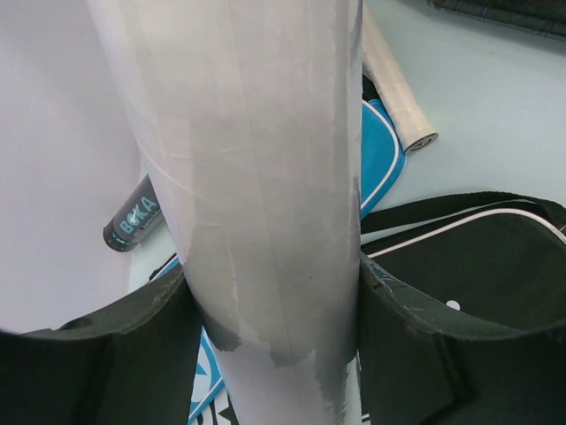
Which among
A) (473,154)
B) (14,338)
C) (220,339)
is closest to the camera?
(14,338)

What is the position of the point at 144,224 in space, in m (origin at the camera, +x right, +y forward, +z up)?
(-0.239, 0.581, -0.015)

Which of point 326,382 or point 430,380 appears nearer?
point 430,380

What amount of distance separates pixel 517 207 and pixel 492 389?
0.770 ft

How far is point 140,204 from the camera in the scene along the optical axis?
21.62 inches

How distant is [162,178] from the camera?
81 millimetres

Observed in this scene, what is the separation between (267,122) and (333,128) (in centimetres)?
1.5

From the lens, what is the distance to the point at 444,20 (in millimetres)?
291

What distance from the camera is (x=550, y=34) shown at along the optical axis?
0.773 feet

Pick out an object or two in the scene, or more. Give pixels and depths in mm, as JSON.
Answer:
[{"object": "black tube", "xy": [133, 221], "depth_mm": 578}, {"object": "white tube", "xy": [256, 177], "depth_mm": 75}]

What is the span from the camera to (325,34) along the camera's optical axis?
0.211ft

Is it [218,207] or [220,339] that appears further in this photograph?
[220,339]

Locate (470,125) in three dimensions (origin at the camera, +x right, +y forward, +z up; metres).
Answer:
(0.151, 0.280, 0.073)

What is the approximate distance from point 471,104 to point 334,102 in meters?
0.26

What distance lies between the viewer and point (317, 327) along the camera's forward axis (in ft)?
0.34

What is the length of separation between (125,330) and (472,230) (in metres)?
0.26

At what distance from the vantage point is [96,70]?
0.58m

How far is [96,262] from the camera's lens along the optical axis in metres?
0.68
